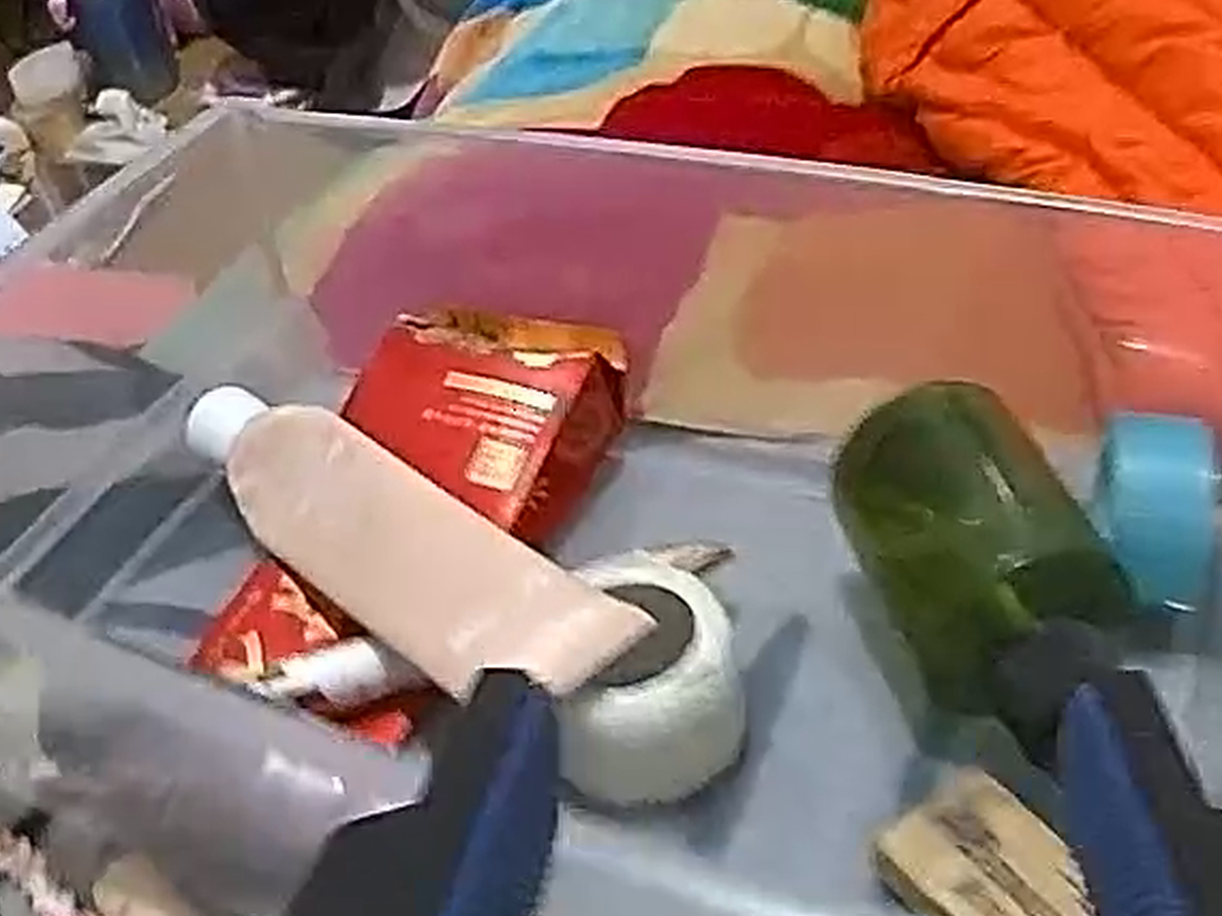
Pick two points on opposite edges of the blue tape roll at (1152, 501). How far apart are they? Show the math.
Real size: about 3.5 cm
Edges: (1147, 600), (1162, 417)
Apparent size = sqrt((1162 - 1147)^2 + (600 - 417)^2) = 184 px
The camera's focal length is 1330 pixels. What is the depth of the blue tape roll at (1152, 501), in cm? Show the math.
Depth = focal length * real size / apparent size = 1330 * 3.5 / 184 = 25.3 cm
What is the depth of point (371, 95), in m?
1.001
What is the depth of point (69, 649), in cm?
16.3
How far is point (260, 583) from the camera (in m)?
0.262
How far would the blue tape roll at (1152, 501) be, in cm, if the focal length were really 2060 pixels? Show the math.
Depth = focal length * real size / apparent size = 2060 * 3.5 / 184 = 39.2 cm
